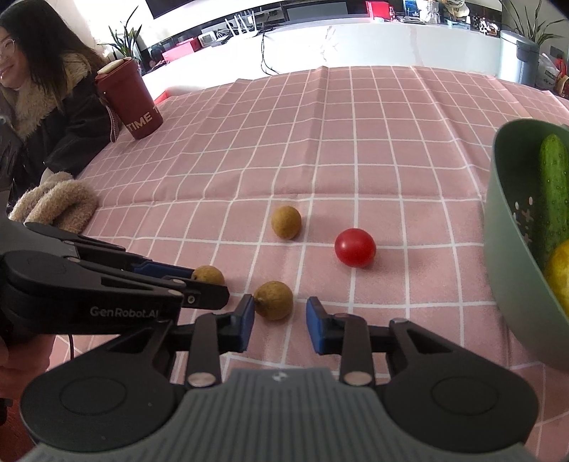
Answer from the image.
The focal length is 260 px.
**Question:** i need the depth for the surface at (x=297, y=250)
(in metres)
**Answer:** 0.203 metres.

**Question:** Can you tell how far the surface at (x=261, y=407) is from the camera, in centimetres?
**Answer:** 4.7 centimetres.

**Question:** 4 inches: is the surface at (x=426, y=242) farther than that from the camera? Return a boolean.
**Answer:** True

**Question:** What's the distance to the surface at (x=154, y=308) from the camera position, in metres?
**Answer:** 0.101 metres.

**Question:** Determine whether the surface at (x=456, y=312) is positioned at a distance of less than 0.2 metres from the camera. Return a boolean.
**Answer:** True

